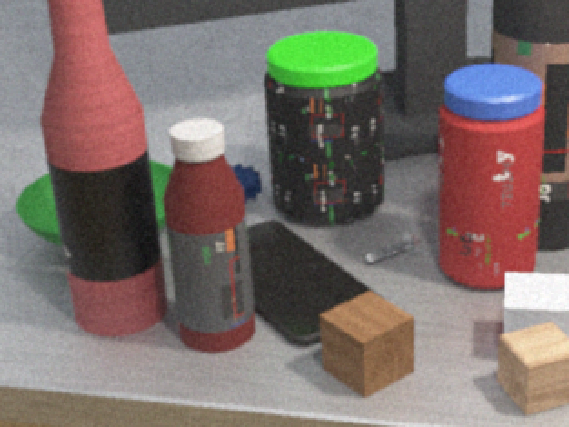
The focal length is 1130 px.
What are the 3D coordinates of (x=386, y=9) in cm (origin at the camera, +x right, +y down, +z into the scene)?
(11.3, -22.6, 125.6)

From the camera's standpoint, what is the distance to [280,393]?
650 millimetres

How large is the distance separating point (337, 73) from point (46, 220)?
0.242 metres

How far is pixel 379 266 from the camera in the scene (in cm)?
76.8

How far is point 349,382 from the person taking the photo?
647mm

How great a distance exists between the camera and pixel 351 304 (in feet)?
2.157

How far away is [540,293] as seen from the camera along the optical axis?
0.654m

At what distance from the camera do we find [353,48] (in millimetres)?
796

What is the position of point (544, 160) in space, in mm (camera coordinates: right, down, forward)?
(171, -35, 740)

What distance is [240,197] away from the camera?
0.659 m

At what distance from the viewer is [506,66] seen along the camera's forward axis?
0.714 metres

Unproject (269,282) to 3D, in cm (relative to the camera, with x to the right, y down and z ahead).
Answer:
(-0.9, 4.5, 74.2)

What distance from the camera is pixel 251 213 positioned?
84.7cm
